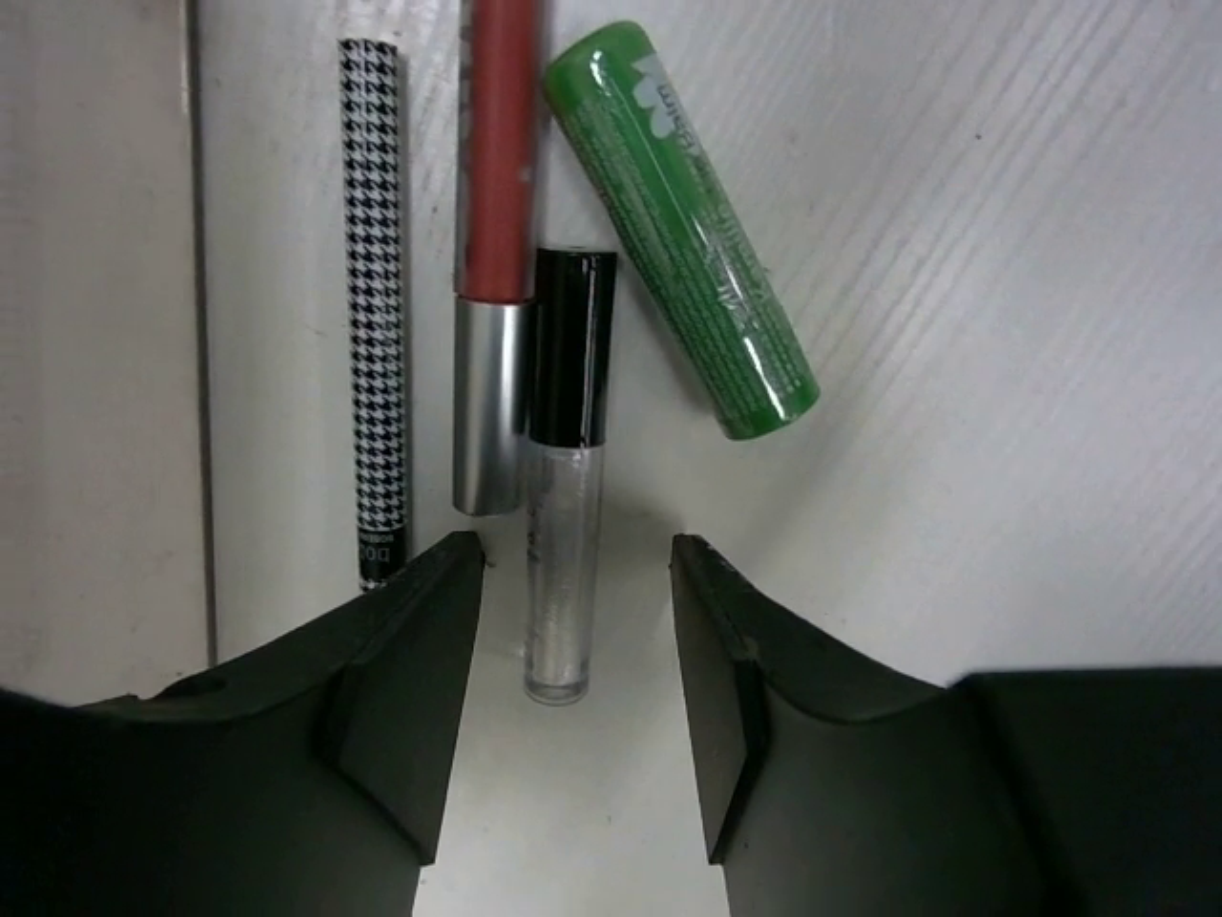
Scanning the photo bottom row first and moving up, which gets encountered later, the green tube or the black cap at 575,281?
the green tube
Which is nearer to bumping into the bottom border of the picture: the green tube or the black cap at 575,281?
the black cap
